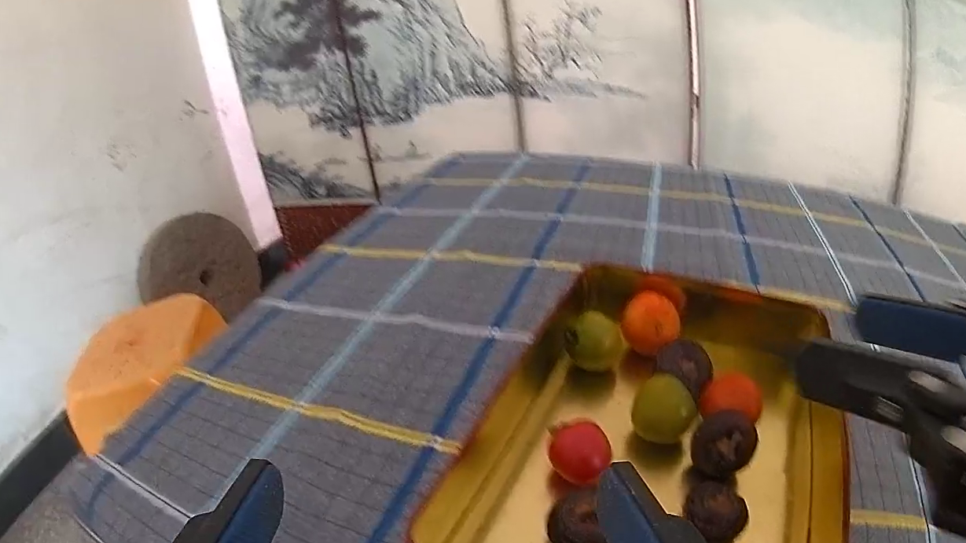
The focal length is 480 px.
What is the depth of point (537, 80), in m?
1.06
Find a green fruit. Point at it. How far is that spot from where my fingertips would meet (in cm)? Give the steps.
Where the fingertips would meet: pixel (437, 461), depth: about 13.1 cm
Green fruit: pixel (593, 339), depth: about 28.3 cm
Ahead = object depth - fingertip depth = 28.3 - 13.1 = 15.2 cm
Right of the fingertips: about 9.5 cm
Down from the fingertips: about -3.2 cm
Distance = sqrt(ahead^2 + right^2 + down^2) = sqrt(15.2^2 + 9.5^2 + (-3.2)^2) = 18.2 cm
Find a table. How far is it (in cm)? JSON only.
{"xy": [405, 306], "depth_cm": 40.3}
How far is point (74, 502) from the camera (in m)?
0.28
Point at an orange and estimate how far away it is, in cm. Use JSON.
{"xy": [650, 321], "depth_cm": 28.6}
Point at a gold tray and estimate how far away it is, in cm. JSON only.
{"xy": [499, 455], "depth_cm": 25.3}
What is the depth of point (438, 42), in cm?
112.1
